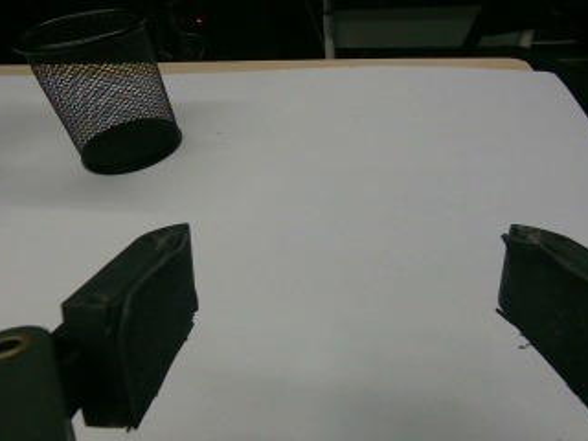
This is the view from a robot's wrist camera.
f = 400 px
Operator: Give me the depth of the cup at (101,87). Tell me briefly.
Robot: About 10.9 inches.
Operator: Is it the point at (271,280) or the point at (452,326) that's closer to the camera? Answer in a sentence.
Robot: The nearer one is the point at (452,326).
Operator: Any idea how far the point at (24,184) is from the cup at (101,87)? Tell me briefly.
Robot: Estimated: 4.4 inches.
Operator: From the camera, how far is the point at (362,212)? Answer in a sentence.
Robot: That's 9.8 inches.
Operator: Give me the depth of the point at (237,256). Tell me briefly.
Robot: Maybe 9.1 inches.
